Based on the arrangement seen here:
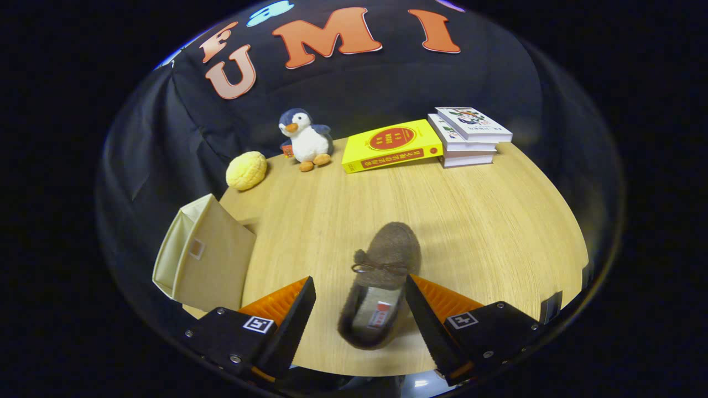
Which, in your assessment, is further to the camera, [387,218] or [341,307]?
[387,218]

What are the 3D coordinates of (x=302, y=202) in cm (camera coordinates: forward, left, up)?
(45.1, 14.5, 1.1)

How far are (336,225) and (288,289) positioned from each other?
26.3 centimetres

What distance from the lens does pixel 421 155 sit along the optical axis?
16.66 inches

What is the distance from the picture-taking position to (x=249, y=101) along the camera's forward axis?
590 millimetres

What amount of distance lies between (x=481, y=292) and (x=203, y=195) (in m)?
1.24

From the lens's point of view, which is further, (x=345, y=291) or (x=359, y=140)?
(x=359, y=140)

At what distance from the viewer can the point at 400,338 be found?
0.19 m

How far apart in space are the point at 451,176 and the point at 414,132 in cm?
17.9

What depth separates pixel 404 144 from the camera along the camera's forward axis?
430mm

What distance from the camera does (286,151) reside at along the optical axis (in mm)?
551

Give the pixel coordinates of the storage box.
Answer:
[204, 257]

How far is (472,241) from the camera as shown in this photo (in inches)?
10.87

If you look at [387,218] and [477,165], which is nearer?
[387,218]

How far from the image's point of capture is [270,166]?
2.147ft

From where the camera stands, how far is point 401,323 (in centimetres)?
20.6

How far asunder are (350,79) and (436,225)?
64.3 centimetres

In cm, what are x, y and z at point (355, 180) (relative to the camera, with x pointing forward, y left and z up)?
(47.0, 1.0, 7.8)
